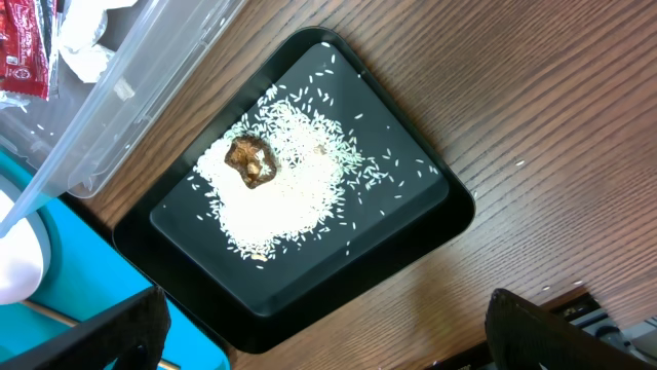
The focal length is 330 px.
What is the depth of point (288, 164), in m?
0.29
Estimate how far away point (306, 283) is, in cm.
33.9
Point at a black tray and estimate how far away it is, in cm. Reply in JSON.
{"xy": [254, 311], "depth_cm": 36.2}
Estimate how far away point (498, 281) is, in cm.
31.2
